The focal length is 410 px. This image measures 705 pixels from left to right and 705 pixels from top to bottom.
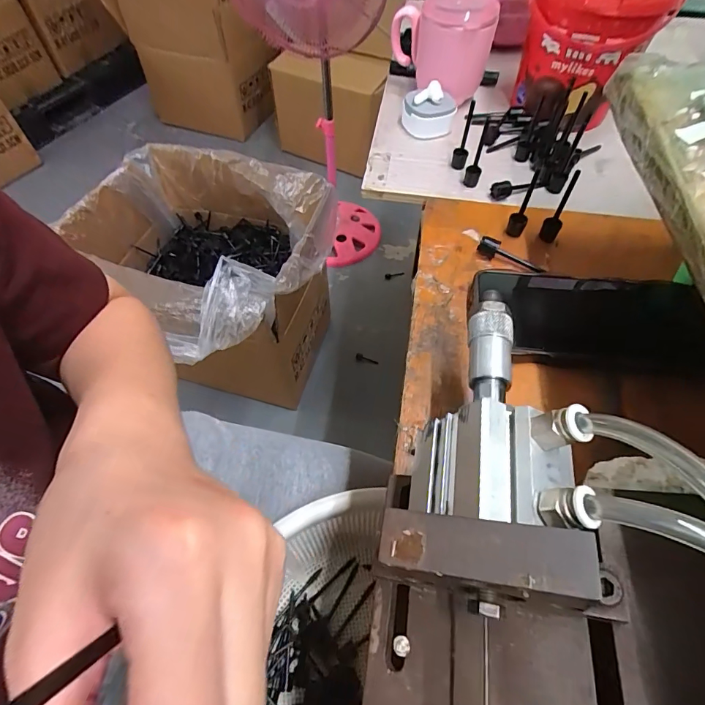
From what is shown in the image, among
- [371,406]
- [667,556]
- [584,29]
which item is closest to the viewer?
[667,556]

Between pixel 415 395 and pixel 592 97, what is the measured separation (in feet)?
1.248

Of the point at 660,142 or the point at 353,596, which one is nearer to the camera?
the point at 660,142

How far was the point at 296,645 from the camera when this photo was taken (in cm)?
43.2

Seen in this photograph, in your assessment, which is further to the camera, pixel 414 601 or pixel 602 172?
pixel 602 172

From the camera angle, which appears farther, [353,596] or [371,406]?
[371,406]

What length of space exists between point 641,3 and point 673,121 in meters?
0.232

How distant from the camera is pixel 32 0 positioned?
5.606 ft

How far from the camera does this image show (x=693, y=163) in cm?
20.0

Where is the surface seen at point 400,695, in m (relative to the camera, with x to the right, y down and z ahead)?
(0.021, 0.149, 0.180)

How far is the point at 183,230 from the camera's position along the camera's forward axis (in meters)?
1.034

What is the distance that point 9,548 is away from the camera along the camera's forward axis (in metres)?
0.208

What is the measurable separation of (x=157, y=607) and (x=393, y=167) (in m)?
0.426

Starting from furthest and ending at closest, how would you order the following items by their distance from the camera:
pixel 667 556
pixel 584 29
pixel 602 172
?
pixel 602 172, pixel 584 29, pixel 667 556

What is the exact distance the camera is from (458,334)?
1.019 ft

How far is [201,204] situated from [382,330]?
1.820ft

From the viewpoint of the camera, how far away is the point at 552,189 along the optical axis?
0.398 m

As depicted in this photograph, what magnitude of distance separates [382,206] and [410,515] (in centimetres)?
143.4

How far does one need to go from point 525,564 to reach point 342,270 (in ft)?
3.950

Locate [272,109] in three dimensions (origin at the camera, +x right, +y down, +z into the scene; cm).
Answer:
(-30.0, -91.0, 155.0)

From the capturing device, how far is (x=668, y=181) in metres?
0.200

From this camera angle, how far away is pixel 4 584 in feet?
0.674

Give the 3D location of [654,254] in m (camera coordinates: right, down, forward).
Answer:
(0.248, -0.080, 0.340)
